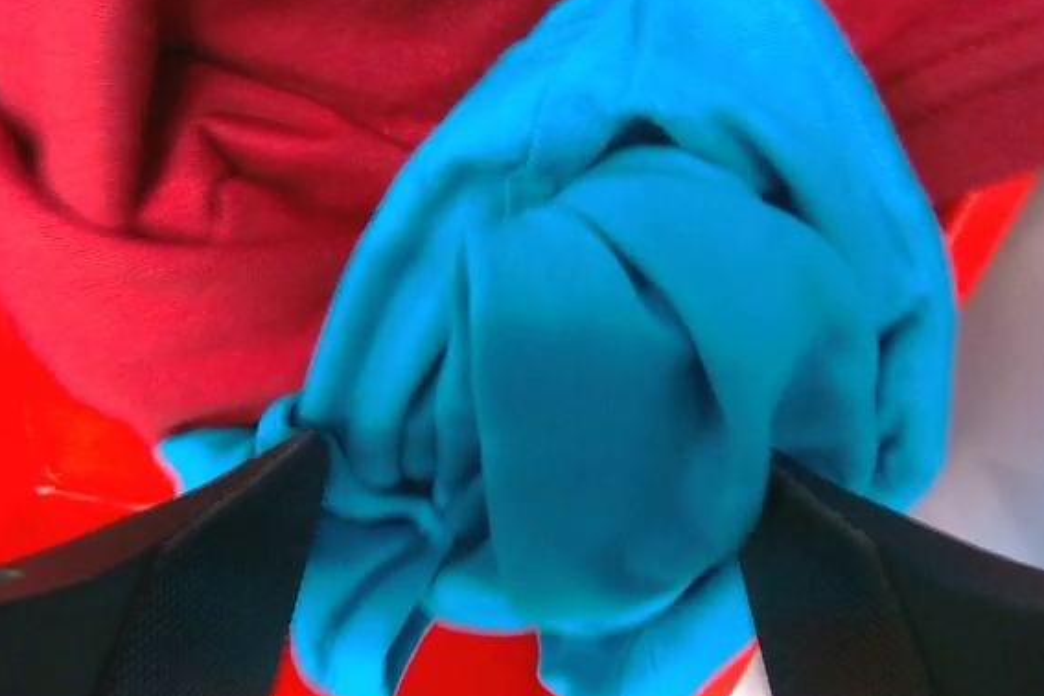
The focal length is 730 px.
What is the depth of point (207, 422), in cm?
17.2
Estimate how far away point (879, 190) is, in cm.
12.1
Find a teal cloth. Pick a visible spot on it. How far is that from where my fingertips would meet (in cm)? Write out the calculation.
Where the fingertips would meet: at (520, 441), depth ≈ 14.9 cm
Teal cloth: at (656, 266), depth ≈ 11.1 cm
Ahead = object depth − fingertip depth = 11.1 − 14.9 = -3.8 cm
Right of the fingertips ≈ 2.1 cm
Down from the fingertips ≈ -3.2 cm
Straight-line distance = √(ahead² + right² + down²) = √((-3.8)² + 2.1² + (-3.2)²) = 5.4 cm
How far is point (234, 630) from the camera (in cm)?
10.4
